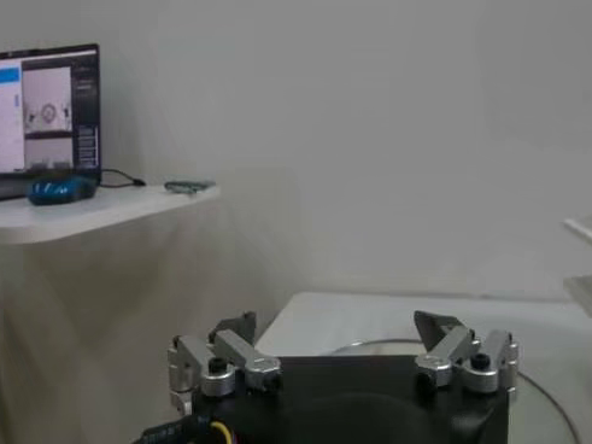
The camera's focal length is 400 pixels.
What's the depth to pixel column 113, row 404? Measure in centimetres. Approx. 95.2 centimetres.
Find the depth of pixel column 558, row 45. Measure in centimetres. Approx. 56.2 centimetres.
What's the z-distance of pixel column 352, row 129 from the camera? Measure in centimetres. Approx. 67.5 centimetres.
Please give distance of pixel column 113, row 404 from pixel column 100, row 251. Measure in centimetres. Approx. 37.6 centimetres.
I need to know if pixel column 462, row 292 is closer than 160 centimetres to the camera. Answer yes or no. Yes.
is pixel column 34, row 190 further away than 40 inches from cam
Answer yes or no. No.
